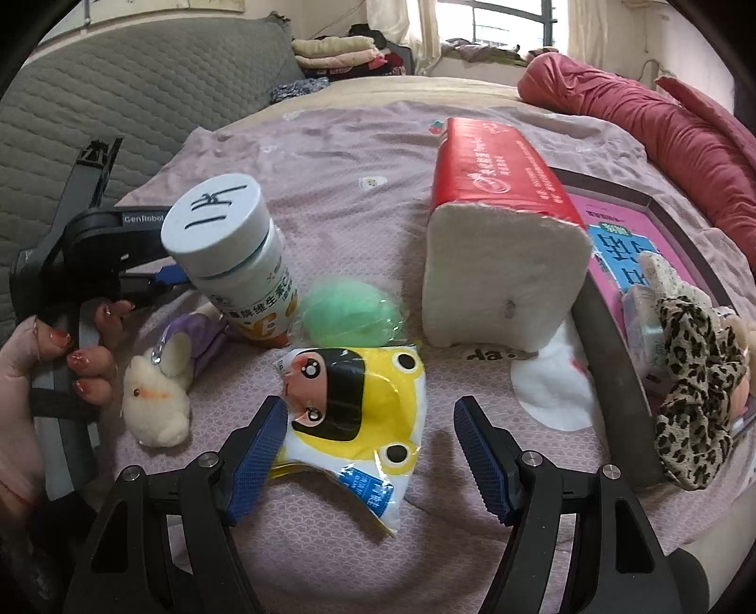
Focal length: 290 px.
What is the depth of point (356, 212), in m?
0.254
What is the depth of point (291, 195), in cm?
26.6
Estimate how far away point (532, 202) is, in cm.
9.8
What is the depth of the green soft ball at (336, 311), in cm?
14.6
